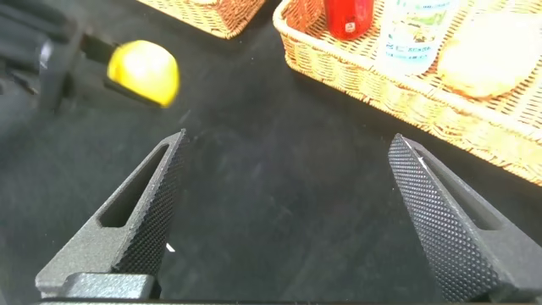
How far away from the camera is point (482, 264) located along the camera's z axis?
0.076 meters

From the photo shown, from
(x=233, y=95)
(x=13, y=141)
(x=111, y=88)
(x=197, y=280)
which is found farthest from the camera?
(x=13, y=141)

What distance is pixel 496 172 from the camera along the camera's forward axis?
257 millimetres

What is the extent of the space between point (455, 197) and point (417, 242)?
182mm

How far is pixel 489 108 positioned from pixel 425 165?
237 millimetres

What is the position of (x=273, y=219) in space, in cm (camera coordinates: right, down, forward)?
(0.5, 7.0, 29.6)

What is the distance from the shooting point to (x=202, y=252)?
0.303m

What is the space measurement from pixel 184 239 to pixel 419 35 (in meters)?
0.319

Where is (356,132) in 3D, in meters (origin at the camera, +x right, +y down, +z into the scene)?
(0.097, -0.025, 0.307)

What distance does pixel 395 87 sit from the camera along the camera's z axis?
0.849ft

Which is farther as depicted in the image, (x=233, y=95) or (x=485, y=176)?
(x=233, y=95)

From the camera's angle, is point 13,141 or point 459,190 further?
point 13,141

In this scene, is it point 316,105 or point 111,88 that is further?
point 316,105

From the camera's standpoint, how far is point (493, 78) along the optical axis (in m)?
0.250

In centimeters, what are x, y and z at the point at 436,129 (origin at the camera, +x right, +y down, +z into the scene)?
(16.7, -2.6, 27.2)

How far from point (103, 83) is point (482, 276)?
0.925ft

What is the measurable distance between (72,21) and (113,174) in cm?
20.7

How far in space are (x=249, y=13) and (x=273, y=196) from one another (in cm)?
27.6

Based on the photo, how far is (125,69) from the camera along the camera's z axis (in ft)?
0.816

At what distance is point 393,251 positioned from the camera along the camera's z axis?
25.5 cm

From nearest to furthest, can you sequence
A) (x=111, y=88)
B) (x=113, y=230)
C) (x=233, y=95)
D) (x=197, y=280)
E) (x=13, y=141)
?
(x=113, y=230) < (x=111, y=88) < (x=197, y=280) < (x=233, y=95) < (x=13, y=141)

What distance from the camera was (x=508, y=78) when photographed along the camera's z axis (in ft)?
0.811

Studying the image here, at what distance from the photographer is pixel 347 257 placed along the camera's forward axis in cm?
26.3
